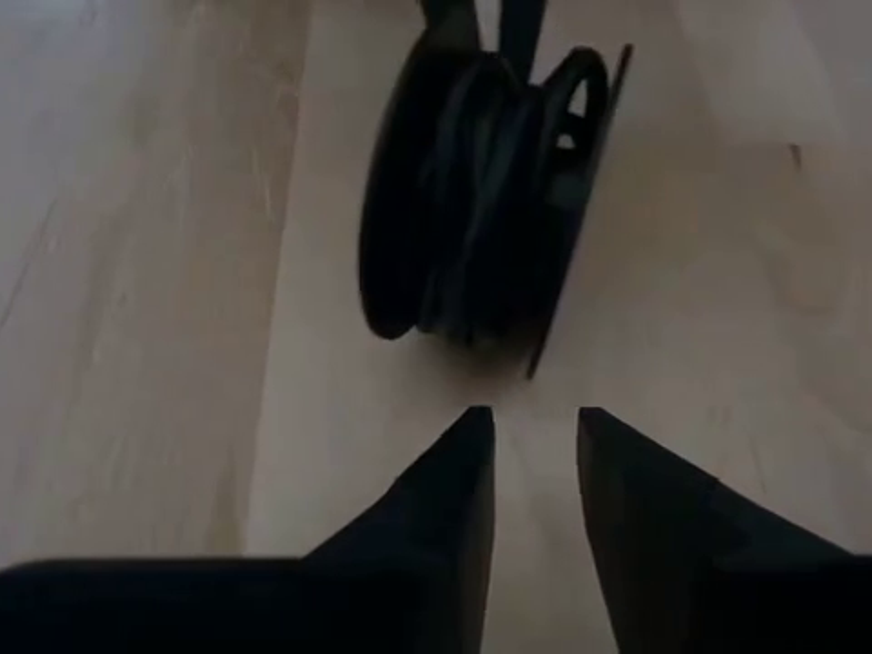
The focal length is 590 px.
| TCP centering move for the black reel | Left by 9mm, then up by 49mm |
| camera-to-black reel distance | 96mm |
